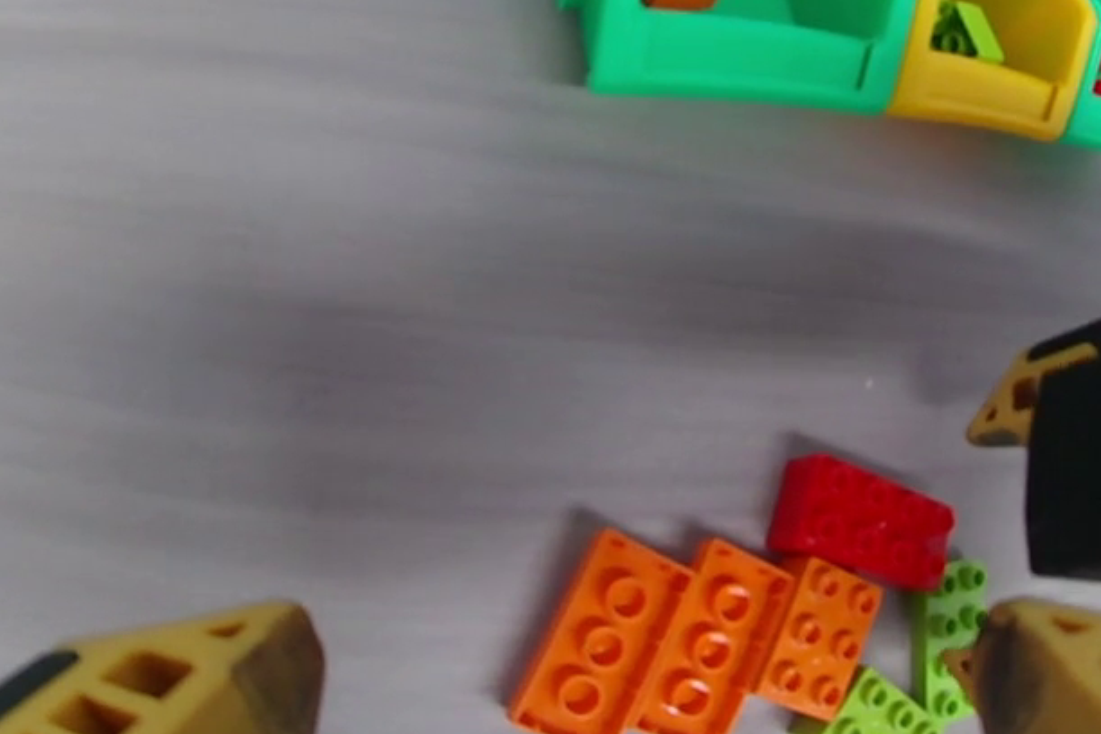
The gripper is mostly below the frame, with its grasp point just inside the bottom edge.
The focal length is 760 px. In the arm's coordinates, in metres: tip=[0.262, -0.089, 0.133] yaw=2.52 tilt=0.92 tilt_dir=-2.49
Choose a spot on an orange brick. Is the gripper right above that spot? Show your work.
Orange brick: at (586, 680)
Where the gripper would land: (477, 614)
Gap right in the image ~ 0.029 m
Gap up in the image ~ -0.018 m
Image right, in the arm's axes = (cos(yaw), sin(yaw)) = (cos(2.52), sin(2.52)) = (-0.813, 0.582)
Image up, in the arm's axes = (-sin(yaw), cos(yaw)) = (-0.582, -0.813)
Move = gap right * image right + gap up * image up = 0.029 * (-0.813, 0.582) + (-0.018) * (-0.582, -0.813) = (-0.013, 0.032) m
Goal = tip + move = (0.262, -0.089) + (-0.013, 0.032) = (0.249, -0.057) m
Distance to move = sqrt((-0.013)**2 + 0.032**2) = 0.035 m
Lined up (within 0.02 m)? 0.035 >= 0.02, so no
